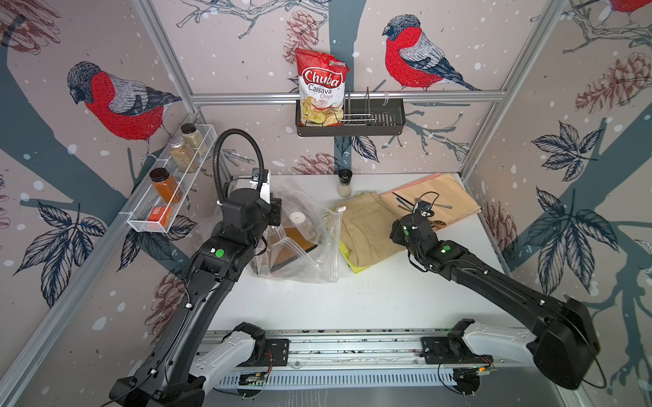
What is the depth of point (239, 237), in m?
0.484
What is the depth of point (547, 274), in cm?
79.9
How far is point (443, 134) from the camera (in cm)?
114.3
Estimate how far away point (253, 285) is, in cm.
88.3
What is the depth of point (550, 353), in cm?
41.0
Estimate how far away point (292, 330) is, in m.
0.808
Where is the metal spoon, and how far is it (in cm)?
(447, 206), 112.0 cm
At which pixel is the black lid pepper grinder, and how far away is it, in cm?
(345, 174), 107.8 cm
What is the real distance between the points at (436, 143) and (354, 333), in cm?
90.0
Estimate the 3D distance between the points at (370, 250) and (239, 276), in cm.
50.8
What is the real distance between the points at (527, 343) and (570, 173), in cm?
52.3
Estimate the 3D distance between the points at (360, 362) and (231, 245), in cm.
55.4
